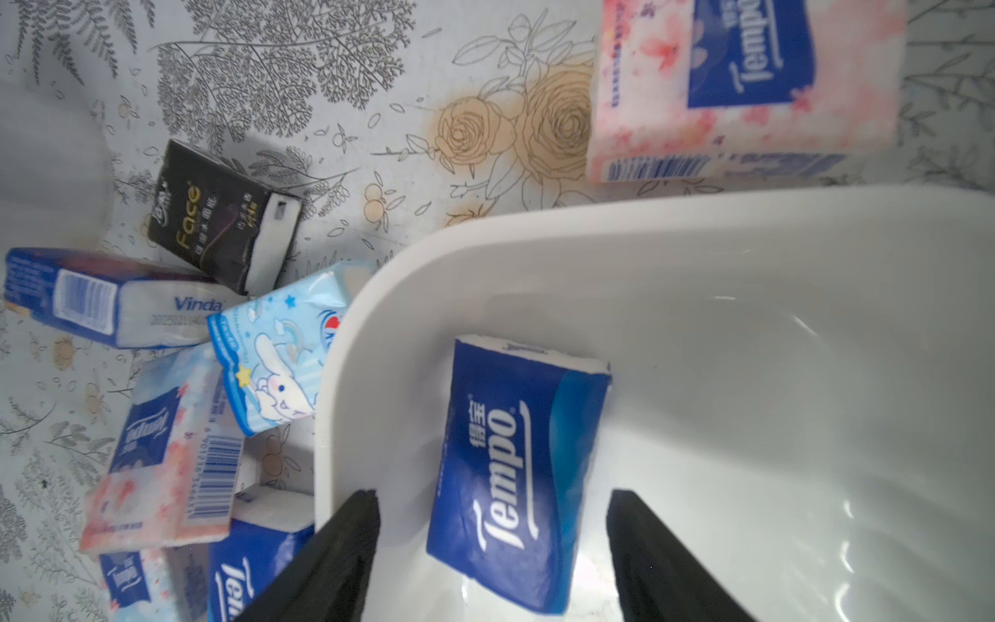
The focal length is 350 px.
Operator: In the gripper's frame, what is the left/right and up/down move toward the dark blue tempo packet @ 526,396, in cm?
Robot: 1.0 cm to the right, 1.9 cm up
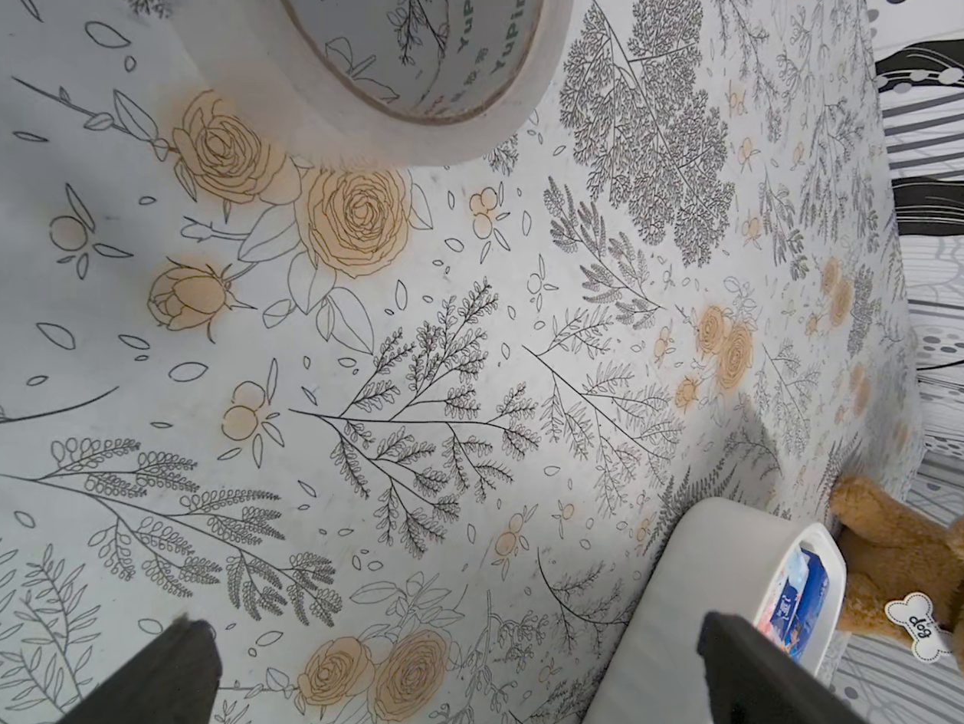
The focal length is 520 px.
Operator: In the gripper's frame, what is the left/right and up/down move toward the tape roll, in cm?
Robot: 2.2 cm to the left, 10.3 cm up
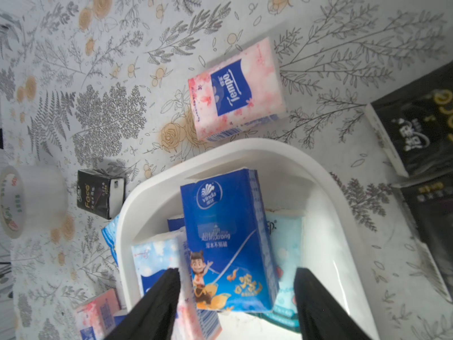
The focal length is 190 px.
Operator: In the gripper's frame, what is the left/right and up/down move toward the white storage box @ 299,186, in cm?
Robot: 4.9 cm to the right, 0.9 cm up
